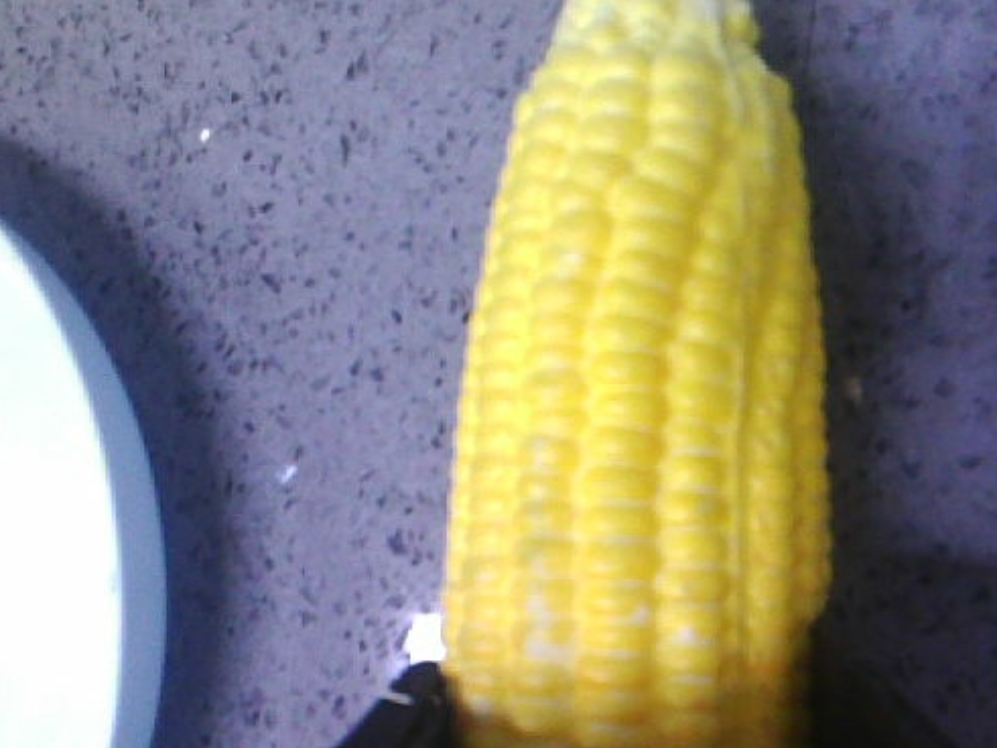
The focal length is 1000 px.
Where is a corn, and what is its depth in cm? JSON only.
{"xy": [638, 543], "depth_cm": 9.5}
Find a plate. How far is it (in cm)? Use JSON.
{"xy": [65, 511], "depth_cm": 17.1}
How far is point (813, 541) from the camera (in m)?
0.107
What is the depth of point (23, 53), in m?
0.191
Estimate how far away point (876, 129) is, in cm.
14.5
